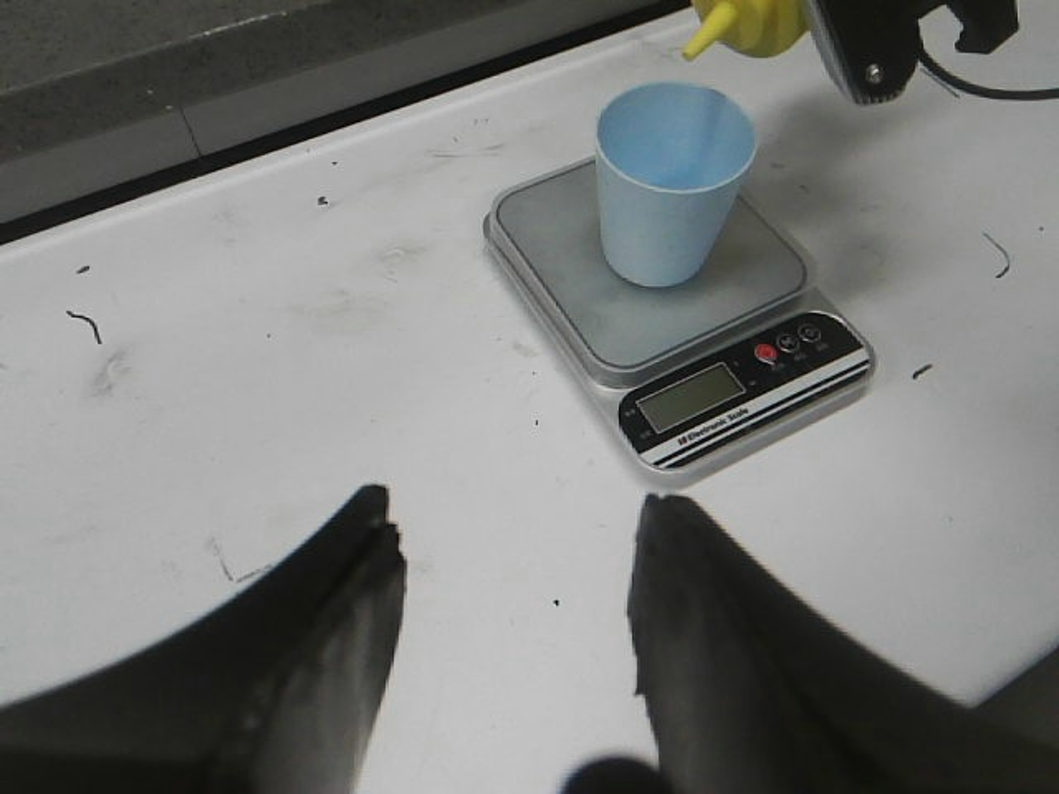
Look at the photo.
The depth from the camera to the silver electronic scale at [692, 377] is 421 mm.
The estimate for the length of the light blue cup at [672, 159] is 99 mm.
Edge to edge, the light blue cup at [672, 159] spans 65 mm.
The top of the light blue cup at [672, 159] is 120 mm above the table.
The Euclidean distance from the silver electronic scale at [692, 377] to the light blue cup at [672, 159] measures 115 mm.
